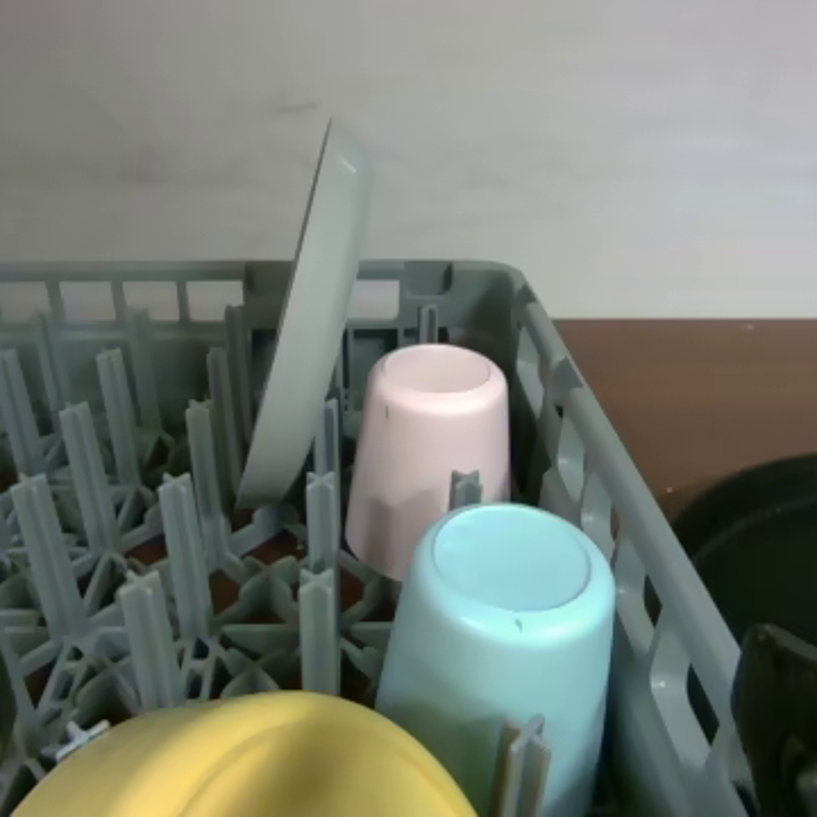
Seen from my wrist camera, is the bowl at pixel (239, 761) above or below my line, and how far (cm)? Number only. Use signs: + is up. Answer: -5.3
How far across, left or right, is the bowl at pixel (239, 761) from the jaws (cm)? Number only. Use signs: + is left. Answer: 2.6
Robot, how far forward along the approach axis is the bowl at pixel (239, 761) from your fingertips (cm)? Number only. Answer: 2.8
